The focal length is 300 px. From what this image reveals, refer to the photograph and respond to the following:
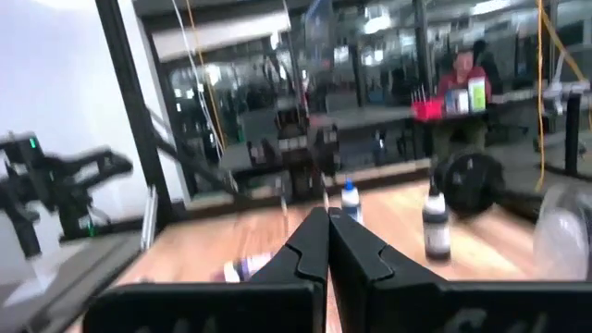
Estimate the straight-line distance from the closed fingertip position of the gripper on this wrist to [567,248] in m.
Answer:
0.327

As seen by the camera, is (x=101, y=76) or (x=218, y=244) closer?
(x=218, y=244)

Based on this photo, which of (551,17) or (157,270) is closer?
(157,270)

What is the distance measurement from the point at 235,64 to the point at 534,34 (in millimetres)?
3163

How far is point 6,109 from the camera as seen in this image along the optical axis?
218.2cm

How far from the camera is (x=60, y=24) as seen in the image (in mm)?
2281

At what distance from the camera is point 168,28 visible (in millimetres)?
3150

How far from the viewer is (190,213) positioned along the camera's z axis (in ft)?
2.612

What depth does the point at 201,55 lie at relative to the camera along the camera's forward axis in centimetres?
321.7

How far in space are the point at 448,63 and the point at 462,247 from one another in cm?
333.4

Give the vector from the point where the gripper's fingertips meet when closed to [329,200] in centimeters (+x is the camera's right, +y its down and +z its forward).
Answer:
(5.9, 6.2, 66.1)

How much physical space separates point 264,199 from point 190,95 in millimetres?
2905

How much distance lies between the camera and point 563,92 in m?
2.409

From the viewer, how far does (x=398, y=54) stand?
322.7 centimetres

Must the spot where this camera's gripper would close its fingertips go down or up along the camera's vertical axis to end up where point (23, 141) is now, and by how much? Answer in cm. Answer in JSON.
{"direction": "up", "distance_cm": 7.8}

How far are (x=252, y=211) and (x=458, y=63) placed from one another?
2.728 metres

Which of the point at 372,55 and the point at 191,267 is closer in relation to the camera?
the point at 191,267

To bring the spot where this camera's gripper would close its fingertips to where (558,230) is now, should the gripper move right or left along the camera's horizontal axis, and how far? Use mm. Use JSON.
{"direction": "right", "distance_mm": 263}

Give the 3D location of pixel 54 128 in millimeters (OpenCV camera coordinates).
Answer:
(-1947, -316, 2338)

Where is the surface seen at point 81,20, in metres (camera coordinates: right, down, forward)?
(-1.755, -1.174, 2.372)

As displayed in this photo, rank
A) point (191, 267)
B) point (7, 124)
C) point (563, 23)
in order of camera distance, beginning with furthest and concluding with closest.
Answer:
1. point (563, 23)
2. point (7, 124)
3. point (191, 267)

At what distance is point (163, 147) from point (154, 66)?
2962 millimetres

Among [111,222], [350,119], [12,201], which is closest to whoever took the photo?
[12,201]

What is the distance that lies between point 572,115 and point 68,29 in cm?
434.0

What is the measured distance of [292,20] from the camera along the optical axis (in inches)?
125.66

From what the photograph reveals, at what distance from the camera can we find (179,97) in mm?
3314

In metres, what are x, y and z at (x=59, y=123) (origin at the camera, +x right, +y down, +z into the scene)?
(-1.921, -0.356, 2.359)
